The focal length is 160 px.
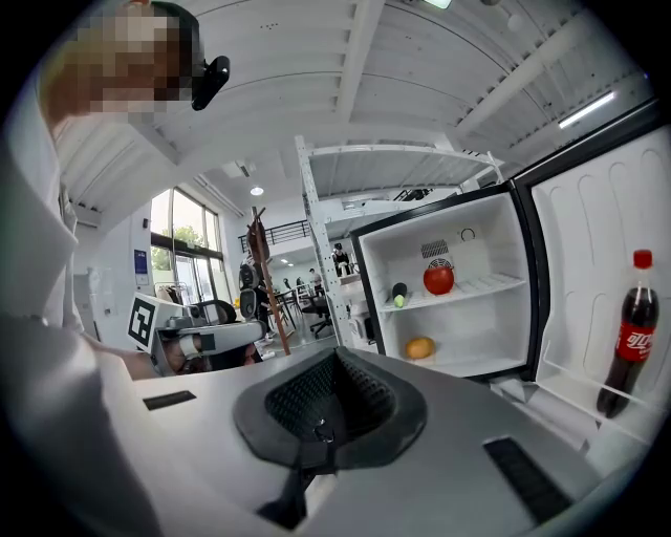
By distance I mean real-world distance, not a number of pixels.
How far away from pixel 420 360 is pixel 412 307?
21.7cm

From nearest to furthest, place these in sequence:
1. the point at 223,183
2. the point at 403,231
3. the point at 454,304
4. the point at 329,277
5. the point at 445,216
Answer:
the point at 445,216, the point at 403,231, the point at 454,304, the point at 329,277, the point at 223,183

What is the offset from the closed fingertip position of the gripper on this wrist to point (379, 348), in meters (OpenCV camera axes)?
(0.126, 0.171, 0.297)

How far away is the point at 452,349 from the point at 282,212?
6895 mm

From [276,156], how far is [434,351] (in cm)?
529.0

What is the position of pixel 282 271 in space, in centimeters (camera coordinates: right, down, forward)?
(-204.0, 12.5, 587.2)

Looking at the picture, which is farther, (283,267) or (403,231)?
(283,267)

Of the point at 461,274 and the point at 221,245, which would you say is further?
the point at 221,245

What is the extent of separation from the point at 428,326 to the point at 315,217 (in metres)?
0.683

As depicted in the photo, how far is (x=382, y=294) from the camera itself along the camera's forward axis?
427 millimetres

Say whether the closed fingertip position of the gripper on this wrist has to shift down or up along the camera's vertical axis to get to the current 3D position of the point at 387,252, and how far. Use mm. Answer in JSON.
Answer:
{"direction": "up", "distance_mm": 106}

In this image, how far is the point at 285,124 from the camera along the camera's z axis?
1275 mm

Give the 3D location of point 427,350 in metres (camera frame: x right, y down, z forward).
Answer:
(0.280, 0.255, 0.415)

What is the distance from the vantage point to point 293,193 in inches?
232.95

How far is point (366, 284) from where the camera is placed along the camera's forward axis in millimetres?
404

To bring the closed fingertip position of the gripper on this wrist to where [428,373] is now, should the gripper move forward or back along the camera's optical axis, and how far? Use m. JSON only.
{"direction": "back", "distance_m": 0.043}

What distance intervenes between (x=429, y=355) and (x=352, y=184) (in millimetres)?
1303

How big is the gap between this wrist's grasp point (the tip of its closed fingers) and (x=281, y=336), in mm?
983

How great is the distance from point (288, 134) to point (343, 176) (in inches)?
36.10

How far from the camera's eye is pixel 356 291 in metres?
0.794

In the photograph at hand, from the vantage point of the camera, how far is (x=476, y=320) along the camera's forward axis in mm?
424

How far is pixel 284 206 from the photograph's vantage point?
6.225 m

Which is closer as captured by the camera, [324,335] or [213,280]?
[324,335]

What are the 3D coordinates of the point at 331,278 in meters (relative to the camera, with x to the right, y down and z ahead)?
(-0.020, 0.051, 0.750)

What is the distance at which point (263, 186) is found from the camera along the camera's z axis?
5126 millimetres

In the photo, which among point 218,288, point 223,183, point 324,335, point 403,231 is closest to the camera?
point 403,231

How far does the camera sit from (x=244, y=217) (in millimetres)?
6251
